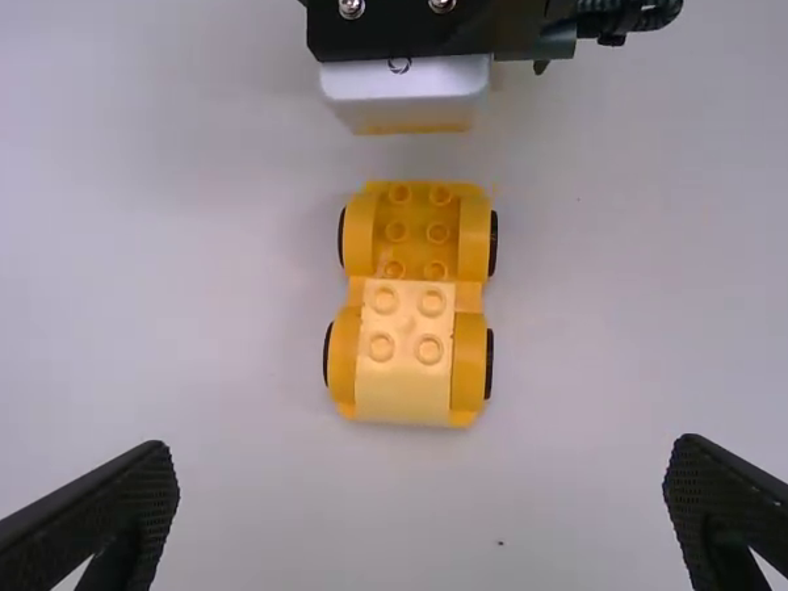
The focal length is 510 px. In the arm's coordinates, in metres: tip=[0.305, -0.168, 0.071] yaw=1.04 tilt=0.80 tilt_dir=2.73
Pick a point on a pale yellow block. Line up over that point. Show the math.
Pale yellow block: pixel (403, 355)
Where the gripper would land: (457, 463)
Error right in the picture: about -0.014 m
Error up in the picture: about 0.034 m
Picture right, in the arm's axes = (cos(yaw), sin(yaw)) = (cos(1.04), sin(1.04)) = (0.506, 0.862)
Picture up, in the arm's axes = (-sin(yaw), cos(yaw)) = (-0.862, 0.506)
Move = error right * picture right + error up * picture up = -0.014 * (0.506, 0.862) + 0.034 * (-0.862, 0.506) = (-0.036, 0.005) m
Target = tip + move = (0.305, -0.168) + (-0.036, 0.005) = (0.269, -0.163) m
Length of the move = sqrt((-0.036)^2 + 0.005^2) = 0.036 m
Lined up already (within 0.02 m)? 0.036 >= 0.02, so no
